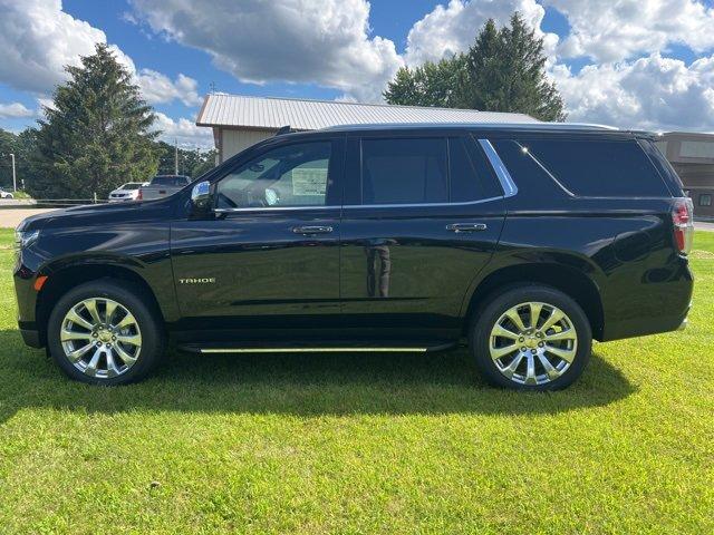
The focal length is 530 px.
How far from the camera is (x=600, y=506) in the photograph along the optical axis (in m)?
2.51

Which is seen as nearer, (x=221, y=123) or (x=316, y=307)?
(x=316, y=307)

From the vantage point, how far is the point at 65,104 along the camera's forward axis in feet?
120

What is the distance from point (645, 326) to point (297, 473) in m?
2.68

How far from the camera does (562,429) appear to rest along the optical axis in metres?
3.26

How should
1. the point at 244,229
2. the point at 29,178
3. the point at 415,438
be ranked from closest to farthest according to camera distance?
the point at 415,438, the point at 244,229, the point at 29,178

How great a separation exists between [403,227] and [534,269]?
1.03 meters

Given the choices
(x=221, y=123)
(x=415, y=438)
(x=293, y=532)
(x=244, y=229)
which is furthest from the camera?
(x=221, y=123)

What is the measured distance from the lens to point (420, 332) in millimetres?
3881

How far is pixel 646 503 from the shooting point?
8.32ft

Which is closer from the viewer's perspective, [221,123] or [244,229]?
[244,229]

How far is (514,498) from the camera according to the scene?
2562 mm

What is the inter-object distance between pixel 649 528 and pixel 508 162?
2.42m

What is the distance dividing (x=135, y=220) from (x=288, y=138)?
1240mm

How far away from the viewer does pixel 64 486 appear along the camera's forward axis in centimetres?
264

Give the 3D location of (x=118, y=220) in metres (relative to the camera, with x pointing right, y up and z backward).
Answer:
(-1.69, 0.34, -3.77)

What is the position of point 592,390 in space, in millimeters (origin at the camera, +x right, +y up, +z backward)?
(1728, -903, -3885)

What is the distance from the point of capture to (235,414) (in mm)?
3455

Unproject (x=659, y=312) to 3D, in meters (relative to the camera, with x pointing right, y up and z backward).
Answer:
(2.16, -0.32, -3.78)

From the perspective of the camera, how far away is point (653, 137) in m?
3.88

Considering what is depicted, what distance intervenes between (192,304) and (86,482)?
1.39m

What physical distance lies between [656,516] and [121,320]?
3.46 m

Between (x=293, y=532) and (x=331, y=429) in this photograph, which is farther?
(x=331, y=429)
